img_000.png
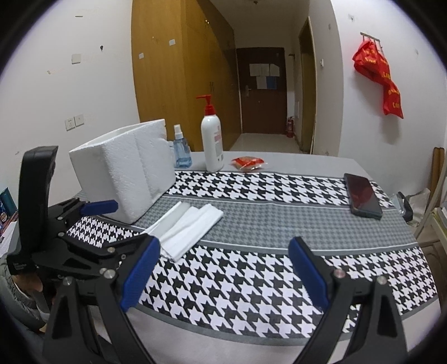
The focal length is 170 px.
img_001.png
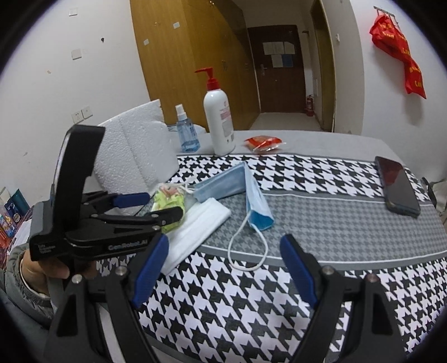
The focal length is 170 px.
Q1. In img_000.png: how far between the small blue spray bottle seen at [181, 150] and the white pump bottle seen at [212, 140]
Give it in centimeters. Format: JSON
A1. {"estimate_cm": 11.6}

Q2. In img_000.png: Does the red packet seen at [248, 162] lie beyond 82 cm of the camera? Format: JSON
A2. {"estimate": false}

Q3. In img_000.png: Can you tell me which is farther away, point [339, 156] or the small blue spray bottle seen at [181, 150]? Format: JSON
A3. {"estimate": "point [339, 156]"}

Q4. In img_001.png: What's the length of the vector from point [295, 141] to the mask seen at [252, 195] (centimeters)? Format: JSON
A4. {"estimate_cm": 26.1}

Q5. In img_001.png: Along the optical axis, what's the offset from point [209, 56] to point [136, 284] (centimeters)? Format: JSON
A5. {"estimate_cm": -121.6}

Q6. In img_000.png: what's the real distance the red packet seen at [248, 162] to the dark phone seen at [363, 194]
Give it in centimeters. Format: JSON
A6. {"estimate_cm": 29.3}

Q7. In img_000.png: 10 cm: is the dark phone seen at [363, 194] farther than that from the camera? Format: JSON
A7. {"estimate": true}

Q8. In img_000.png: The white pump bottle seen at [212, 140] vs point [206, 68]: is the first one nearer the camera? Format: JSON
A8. {"estimate": true}

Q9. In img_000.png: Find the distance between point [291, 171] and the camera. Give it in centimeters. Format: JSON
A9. {"estimate_cm": 42.1}

